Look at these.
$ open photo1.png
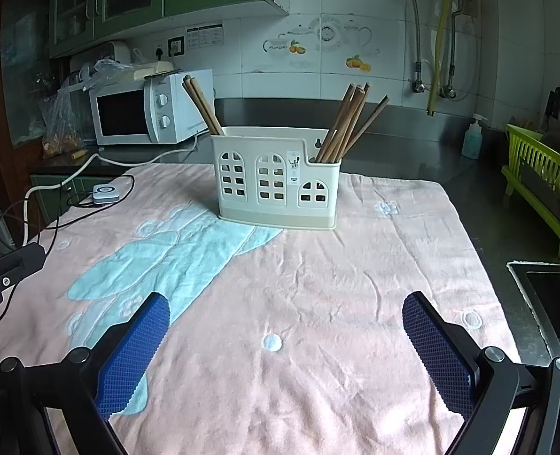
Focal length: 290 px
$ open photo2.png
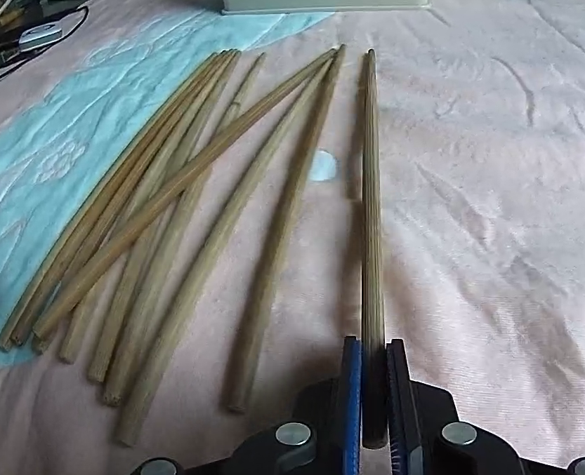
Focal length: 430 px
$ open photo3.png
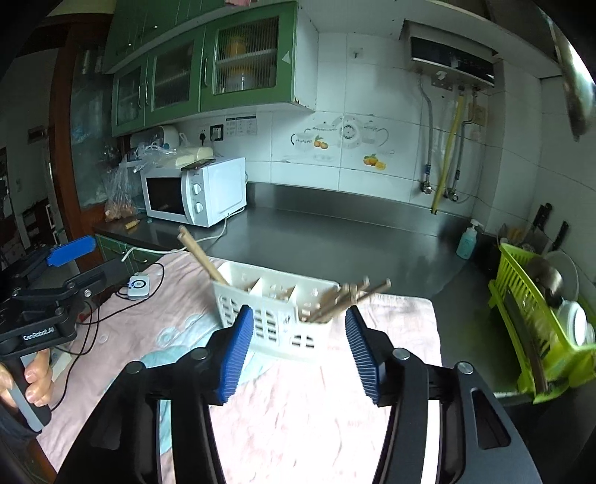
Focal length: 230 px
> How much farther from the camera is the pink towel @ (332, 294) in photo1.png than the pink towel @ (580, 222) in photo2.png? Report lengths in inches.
7
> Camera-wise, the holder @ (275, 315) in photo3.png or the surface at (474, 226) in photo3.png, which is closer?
holder @ (275, 315) in photo3.png
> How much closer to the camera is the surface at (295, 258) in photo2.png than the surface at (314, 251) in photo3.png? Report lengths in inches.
23
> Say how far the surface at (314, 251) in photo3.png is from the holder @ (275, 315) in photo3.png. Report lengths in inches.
18
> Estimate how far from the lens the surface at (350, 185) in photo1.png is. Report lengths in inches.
23
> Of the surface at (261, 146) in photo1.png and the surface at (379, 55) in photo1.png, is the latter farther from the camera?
yes
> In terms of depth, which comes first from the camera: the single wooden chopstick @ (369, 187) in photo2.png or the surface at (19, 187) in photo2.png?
single wooden chopstick @ (369, 187) in photo2.png
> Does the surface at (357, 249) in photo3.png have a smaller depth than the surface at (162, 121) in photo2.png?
no
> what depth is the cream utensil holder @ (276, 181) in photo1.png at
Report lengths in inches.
17
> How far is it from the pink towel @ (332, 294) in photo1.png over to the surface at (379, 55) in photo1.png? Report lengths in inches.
39
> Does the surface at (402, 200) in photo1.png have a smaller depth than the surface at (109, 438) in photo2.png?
no
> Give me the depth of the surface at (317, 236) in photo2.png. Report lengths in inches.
7
